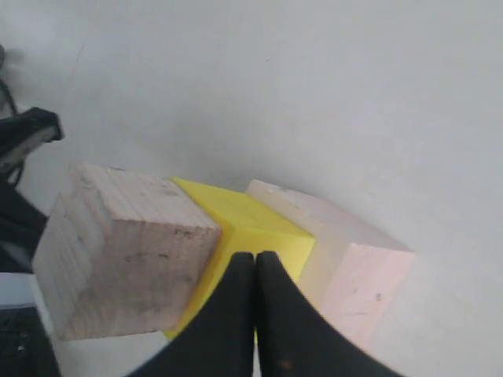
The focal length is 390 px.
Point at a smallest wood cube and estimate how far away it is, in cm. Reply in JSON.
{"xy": [126, 247], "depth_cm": 13.4}
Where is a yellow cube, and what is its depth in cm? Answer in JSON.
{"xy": [254, 229], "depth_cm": 16.8}
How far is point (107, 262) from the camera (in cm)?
13.2
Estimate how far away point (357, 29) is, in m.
0.311
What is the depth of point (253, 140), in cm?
36.8
